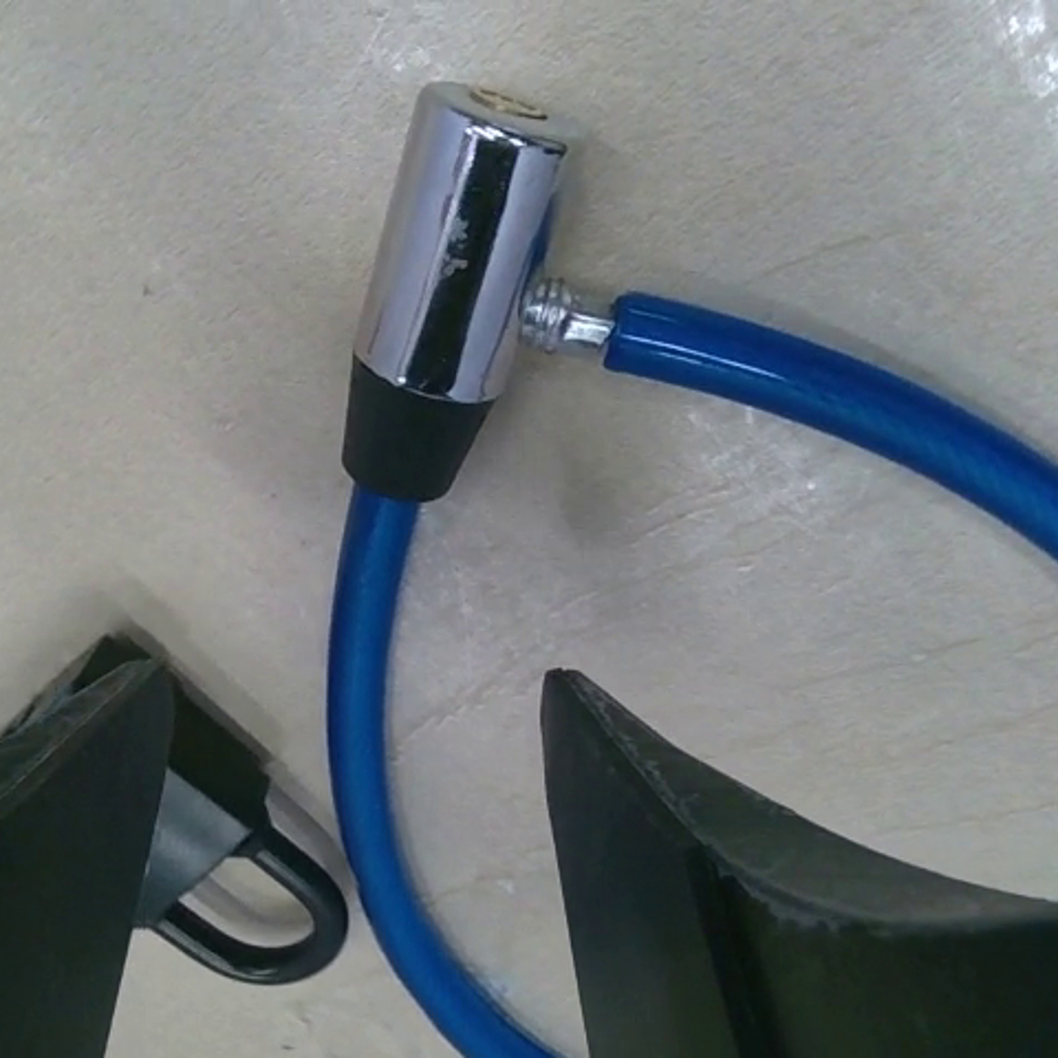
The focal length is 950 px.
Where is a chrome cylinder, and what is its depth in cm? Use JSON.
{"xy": [483, 148], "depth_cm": 12.4}
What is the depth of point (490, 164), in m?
0.124
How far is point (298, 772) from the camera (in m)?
0.206
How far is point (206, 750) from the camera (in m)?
0.192
